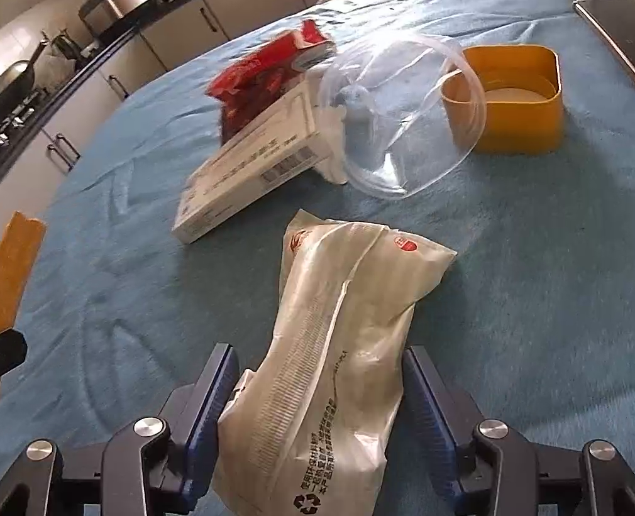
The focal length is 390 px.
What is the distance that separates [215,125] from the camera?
1.077 feet

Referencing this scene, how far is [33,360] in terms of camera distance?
23.5 cm

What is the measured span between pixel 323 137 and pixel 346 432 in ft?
0.452

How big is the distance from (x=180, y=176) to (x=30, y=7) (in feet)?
6.772

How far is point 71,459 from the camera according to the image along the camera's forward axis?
0.214 feet

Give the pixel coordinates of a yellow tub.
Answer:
(512, 101)

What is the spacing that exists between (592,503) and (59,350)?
0.979 feet

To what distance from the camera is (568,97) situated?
182mm

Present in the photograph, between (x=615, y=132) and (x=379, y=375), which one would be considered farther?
(x=615, y=132)

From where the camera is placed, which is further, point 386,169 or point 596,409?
point 386,169

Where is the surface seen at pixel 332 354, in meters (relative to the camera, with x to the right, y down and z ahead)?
(0.004, 0.028, 0.110)

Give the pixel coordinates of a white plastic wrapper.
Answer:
(330, 353)

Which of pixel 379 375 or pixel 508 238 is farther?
pixel 508 238

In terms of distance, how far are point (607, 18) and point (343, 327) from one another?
327mm

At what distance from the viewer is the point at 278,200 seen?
0.222 meters

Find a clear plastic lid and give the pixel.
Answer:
(400,113)

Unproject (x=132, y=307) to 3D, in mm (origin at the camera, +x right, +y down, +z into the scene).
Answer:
(-114, 31, 219)

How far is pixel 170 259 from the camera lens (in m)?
0.231

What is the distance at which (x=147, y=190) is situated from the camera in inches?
12.12

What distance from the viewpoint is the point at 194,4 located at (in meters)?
1.301
